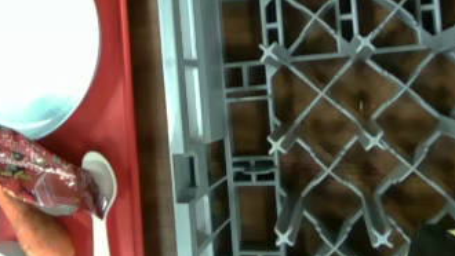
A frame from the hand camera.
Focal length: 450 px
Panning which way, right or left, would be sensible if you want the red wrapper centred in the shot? left
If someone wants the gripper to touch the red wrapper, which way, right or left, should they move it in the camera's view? left
